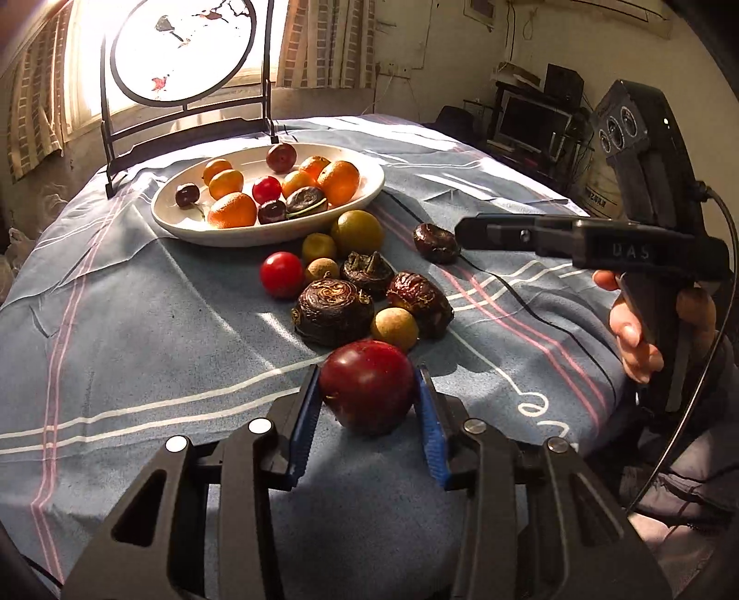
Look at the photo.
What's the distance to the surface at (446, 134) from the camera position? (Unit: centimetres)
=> Estimated at 118.9 centimetres.
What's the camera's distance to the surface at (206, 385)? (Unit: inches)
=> I'd say 5.2 inches.
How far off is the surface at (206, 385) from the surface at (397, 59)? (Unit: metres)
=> Straight line: 1.588 metres.
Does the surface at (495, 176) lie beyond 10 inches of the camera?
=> Yes
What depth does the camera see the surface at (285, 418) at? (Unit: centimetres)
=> Roughly 8.2 centimetres from the viewpoint.
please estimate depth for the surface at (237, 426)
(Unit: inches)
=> It's about 4.7 inches away.
